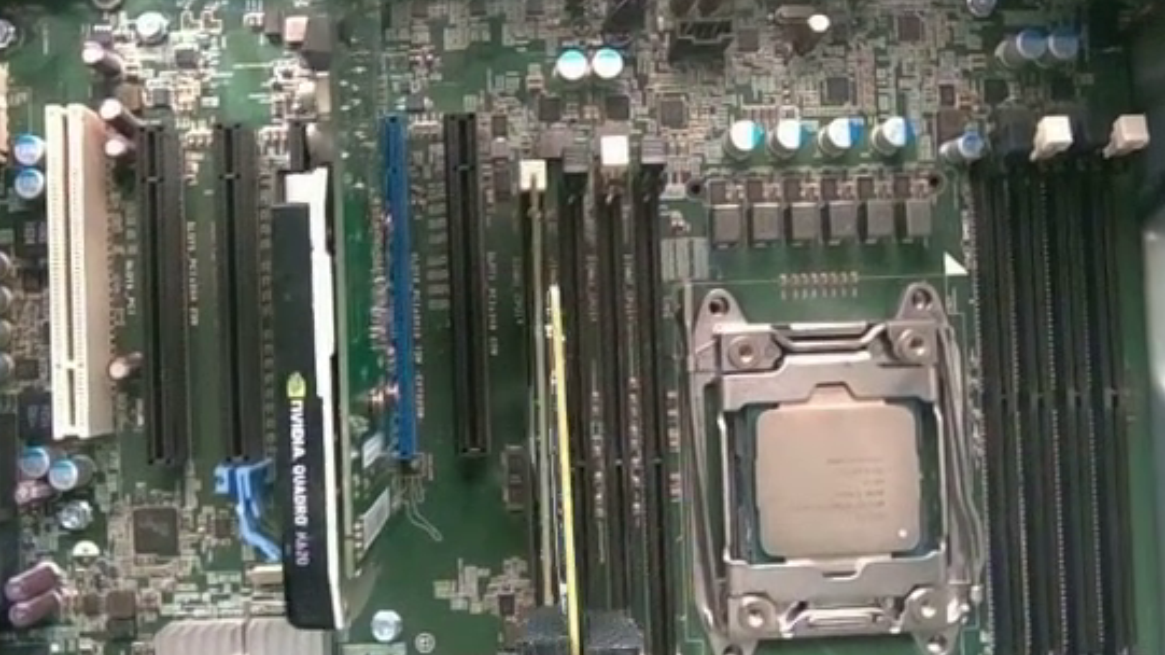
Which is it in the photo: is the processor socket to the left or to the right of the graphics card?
Right
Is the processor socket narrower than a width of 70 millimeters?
Yes
